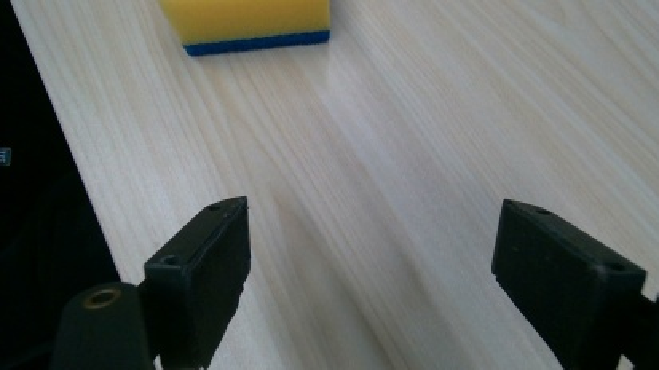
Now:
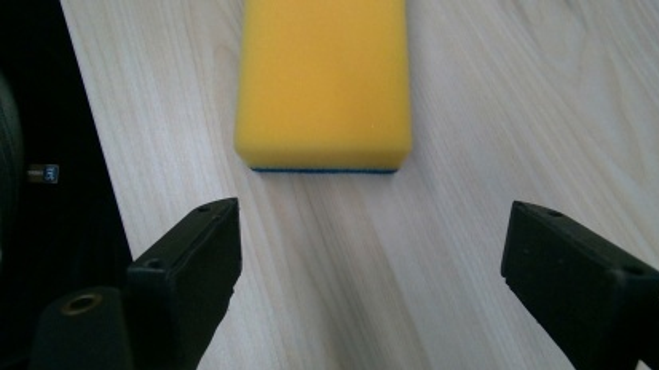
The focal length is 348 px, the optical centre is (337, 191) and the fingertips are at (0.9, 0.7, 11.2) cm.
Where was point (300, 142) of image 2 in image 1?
out of view
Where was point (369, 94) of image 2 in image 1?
out of view
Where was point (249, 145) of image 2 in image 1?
[174, 2]
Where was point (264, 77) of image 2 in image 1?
out of view
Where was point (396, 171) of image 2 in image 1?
[329, 37]
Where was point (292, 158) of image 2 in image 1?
[221, 17]
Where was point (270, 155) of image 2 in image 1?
[197, 14]
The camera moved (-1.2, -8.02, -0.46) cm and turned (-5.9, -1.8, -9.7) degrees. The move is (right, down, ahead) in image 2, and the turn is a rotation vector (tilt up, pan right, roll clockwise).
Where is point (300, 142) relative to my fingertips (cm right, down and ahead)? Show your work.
In image 1: out of view, so can't triangulate
Estimated depth ≈ 13.4 cm
Right of the camera = (x - centre x) × depth / focal length = (300 - 337) × 13.4 / 348 = -1.4 cm
Down from the camera = (y - centre y) × depth / focal length = (142 - 191) × 13.4 / 348 = -1.9 cm
From the fingertips = (right, down, depth) - fingertips = (-1.4, -1.9, 13.4) - (0.9, 0.7, 11.2) = (-2.3, -2.6, 2.2) cm
Is that point where the fingertips would close? no
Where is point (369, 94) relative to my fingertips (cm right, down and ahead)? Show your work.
In image 1: out of view, so can't triangulate
Estimated depth ≈ 13.9 cm
Right of the camera = (x - centre x) × depth / focal length = (369 - 337) × 13.9 / 348 = 1.3 cm
Down from the camera = (y - centre y) × depth / focal length = (94 - 191) × 13.9 / 348 = -3.9 cm
From the fingertips = (right, down, depth) - fingertips = (1.3, -3.9, 13.9) - (0.9, 0.7, 11.2) = (0.4, -4.6, 2.7) cm
Is that point where the fingertips would close? no
